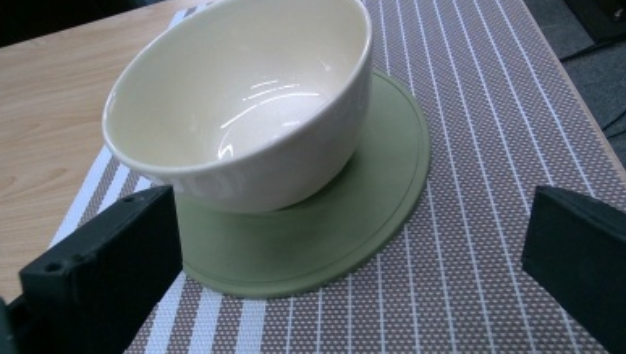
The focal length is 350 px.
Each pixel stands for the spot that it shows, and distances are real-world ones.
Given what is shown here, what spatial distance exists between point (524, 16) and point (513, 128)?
94mm

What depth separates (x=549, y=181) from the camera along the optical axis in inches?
5.90

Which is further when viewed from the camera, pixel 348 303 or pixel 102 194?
pixel 102 194

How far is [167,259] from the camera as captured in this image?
83 millimetres

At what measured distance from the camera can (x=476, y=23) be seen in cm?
22.5

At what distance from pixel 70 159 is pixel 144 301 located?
0.25 meters

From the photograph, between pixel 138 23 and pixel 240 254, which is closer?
pixel 240 254

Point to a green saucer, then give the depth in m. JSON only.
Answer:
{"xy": [359, 215], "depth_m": 0.163}

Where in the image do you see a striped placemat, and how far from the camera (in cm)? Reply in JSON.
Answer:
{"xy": [465, 102], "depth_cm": 18.9}

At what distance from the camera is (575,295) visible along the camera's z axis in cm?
7.1

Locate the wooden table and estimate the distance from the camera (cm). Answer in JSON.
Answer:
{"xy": [36, 102], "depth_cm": 34.7}

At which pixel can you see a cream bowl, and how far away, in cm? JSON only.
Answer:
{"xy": [243, 94], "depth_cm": 20.9}

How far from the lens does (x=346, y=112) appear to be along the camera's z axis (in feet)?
0.42

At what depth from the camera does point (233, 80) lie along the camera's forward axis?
20.6cm

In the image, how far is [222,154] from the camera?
20.1 cm

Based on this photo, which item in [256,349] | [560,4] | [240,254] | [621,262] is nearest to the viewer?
[621,262]

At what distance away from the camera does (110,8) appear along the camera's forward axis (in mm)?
1279

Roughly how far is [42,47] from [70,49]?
6.1 cm

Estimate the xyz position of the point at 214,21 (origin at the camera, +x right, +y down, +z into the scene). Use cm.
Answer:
(-5.4, -8.5, 19.2)

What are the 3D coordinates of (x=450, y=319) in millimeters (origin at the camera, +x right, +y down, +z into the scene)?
(52, 54, 131)

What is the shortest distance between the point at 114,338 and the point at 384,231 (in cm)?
11.2
